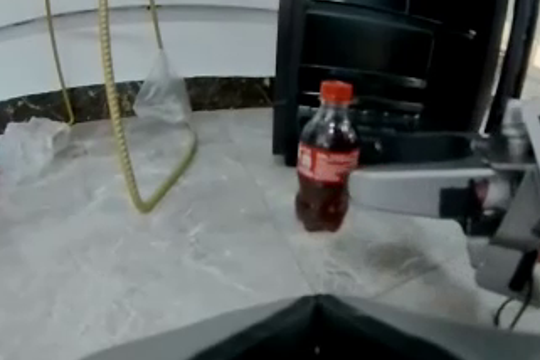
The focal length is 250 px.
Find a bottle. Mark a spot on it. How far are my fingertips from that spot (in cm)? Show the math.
Where the fingertips would meet: at (323, 286), depth ≈ 11.0 cm
Bottle: at (327, 158), depth ≈ 23.6 cm
Forward = object depth - fingertip depth = 23.6 - 11.0 = 12.6 cm
Right of the fingertips ≈ 1.2 cm
Down from the fingertips ≈ -6.4 cm
Distance = √(forward² + right² + down²) = √(12.6² + 1.2² + (-6.4)²) = 14.2 cm
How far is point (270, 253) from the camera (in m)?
0.251
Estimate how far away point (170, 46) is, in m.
0.606
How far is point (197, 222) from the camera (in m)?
0.280
